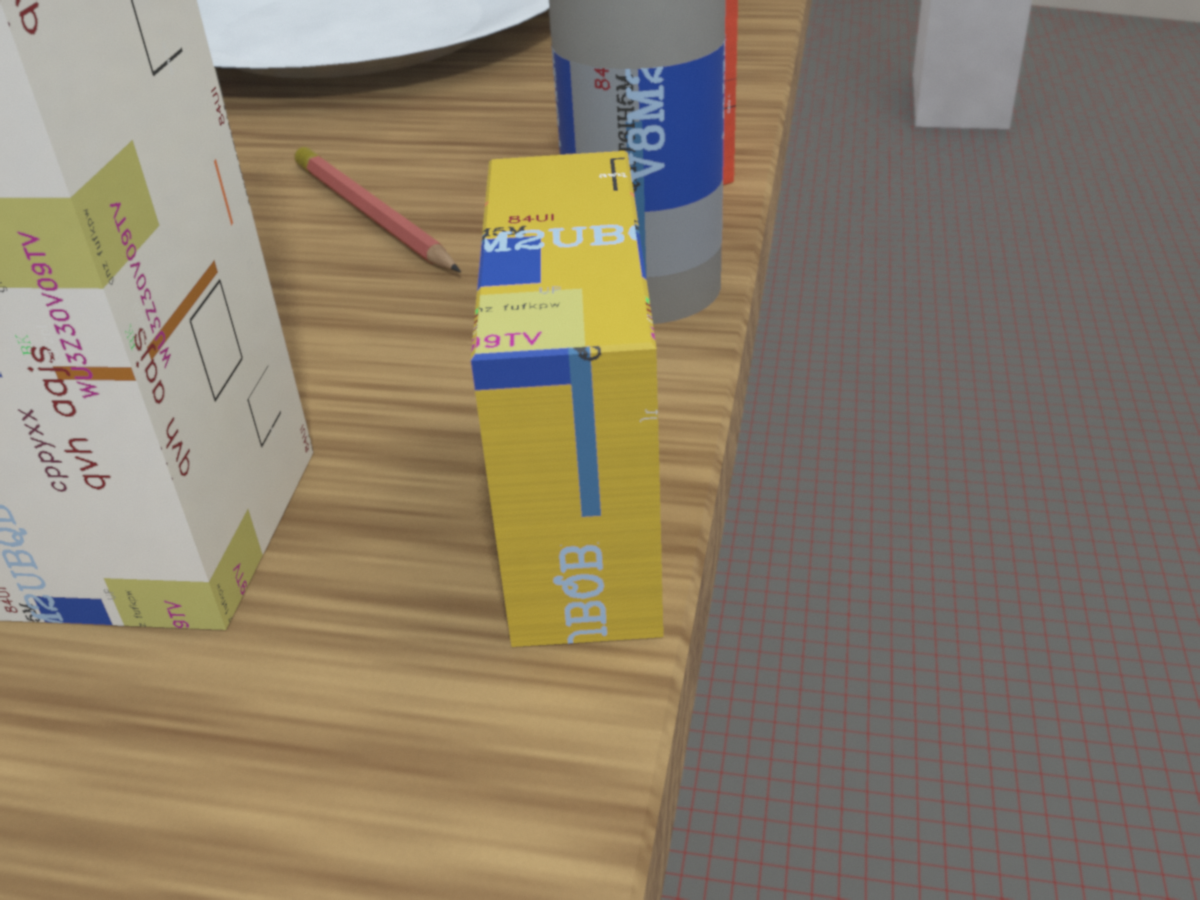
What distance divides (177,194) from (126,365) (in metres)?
0.036

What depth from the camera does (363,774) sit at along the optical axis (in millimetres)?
204

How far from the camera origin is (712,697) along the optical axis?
1.079 m

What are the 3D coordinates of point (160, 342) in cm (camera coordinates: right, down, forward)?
(-7.8, -1.9, 20.4)

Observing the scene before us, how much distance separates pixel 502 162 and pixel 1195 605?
110.9cm

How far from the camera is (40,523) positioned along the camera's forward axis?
220 millimetres

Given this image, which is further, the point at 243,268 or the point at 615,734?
the point at 243,268

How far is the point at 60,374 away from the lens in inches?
7.74

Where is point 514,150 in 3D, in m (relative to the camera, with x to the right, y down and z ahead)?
(-0.032, -0.111, 0.423)

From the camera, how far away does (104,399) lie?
19.9 centimetres

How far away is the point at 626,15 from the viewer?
0.270 meters

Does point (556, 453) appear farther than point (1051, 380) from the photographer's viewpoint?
No

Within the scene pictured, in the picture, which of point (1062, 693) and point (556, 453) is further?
point (1062, 693)

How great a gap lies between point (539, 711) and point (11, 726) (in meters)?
0.101

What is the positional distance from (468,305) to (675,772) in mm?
164

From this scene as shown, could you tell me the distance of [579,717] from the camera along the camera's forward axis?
212 mm

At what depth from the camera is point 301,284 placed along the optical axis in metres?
0.350
